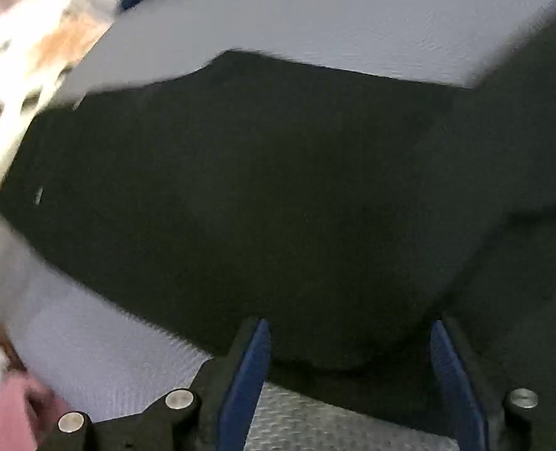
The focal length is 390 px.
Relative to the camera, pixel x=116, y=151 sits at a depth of 32.3 centimeters.
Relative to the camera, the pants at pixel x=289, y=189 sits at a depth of 23.1 centimeters.
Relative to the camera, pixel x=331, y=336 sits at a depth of 18.1 centimeters.
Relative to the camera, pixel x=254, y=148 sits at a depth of 25.8 centimeters.
